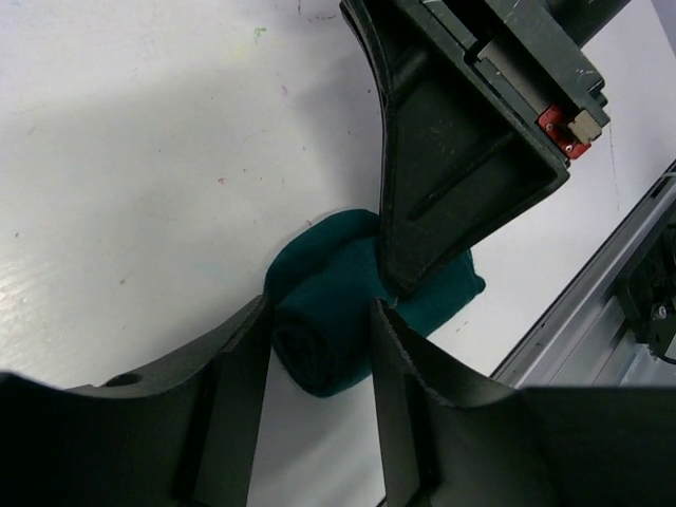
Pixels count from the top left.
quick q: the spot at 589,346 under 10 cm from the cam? Nope.
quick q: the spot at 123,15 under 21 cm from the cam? Yep.
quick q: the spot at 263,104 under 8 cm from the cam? Nope.
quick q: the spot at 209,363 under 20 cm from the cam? Yep.
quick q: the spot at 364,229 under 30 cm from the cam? Yep.
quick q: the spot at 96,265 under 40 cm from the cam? Yep.
